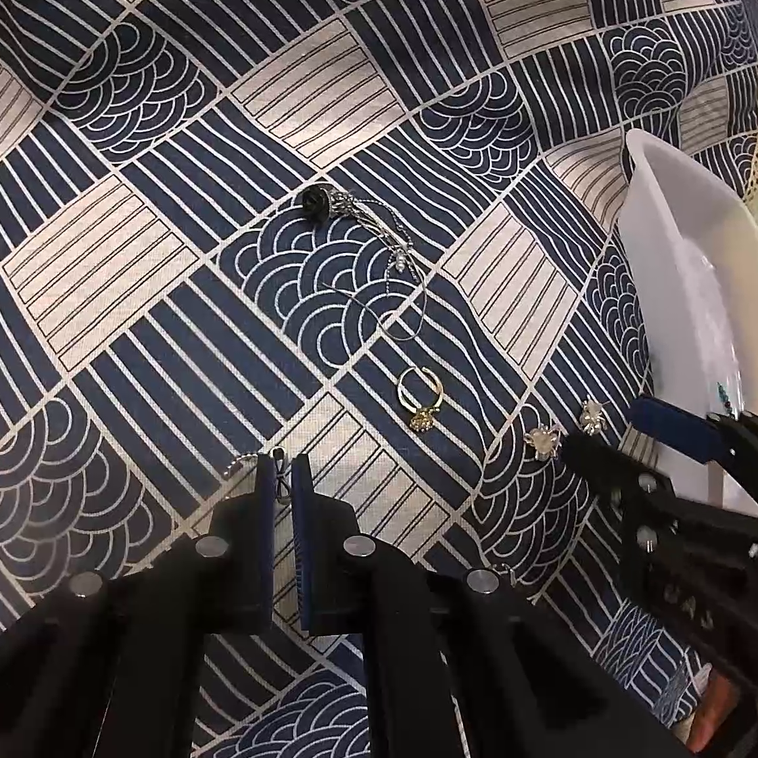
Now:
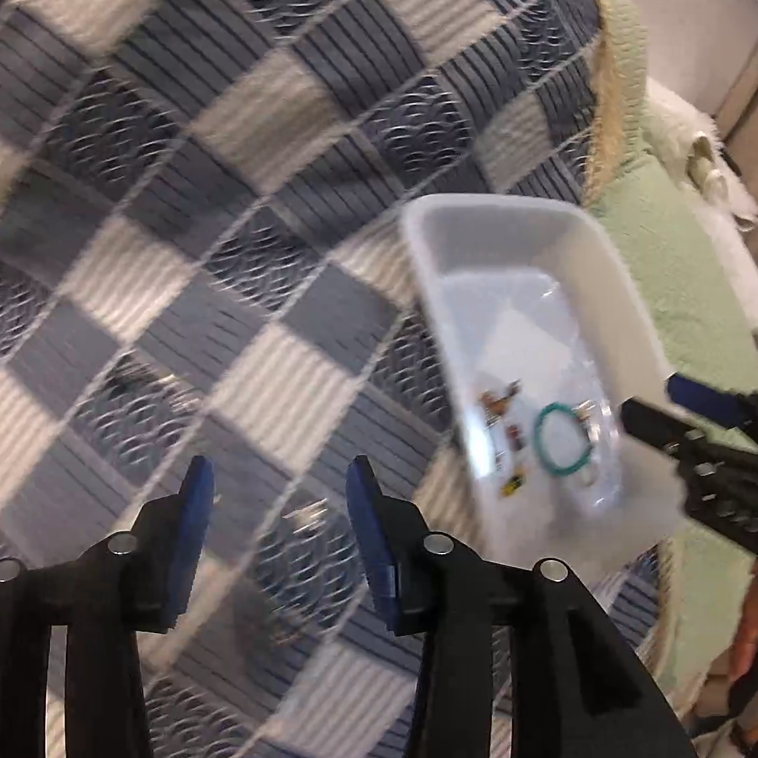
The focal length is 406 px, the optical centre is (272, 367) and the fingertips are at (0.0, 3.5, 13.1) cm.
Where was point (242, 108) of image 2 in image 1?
out of view
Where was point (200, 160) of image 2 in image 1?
out of view
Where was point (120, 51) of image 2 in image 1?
out of view
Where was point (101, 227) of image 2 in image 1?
[314, 26]
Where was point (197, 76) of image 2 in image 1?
out of view
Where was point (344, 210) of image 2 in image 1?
[567, 113]
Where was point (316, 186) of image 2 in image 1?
[553, 76]
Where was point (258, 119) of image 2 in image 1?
out of view
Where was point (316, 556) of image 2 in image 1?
[539, 495]
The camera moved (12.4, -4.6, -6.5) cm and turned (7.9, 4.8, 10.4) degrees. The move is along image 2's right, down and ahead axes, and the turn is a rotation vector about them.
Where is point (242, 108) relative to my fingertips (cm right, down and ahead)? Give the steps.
In image 1: out of view, so can't triangulate
Depth ~ 20.8 cm
Right of the camera ~ -1.8 cm
Down from the camera ~ -15.6 cm
From the fingertips = (right, down, depth) - fingertips = (-1.8, -15.6, 20.8) - (0.0, 3.5, 13.1) = (-1.8, -19.1, 7.7) cm
Between the fingers? no
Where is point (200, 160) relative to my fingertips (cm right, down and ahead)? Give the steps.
In image 1: out of view, so can't triangulate
Depth ~ 23.0 cm
Right of the camera ~ -4.6 cm
Down from the camera ~ -13.1 cm
From the fingertips = (right, down, depth) - fingertips = (-4.6, -13.1, 23.0) - (0.0, 3.5, 13.1) = (-4.6, -16.6, 9.9) cm
Between the fingers? no
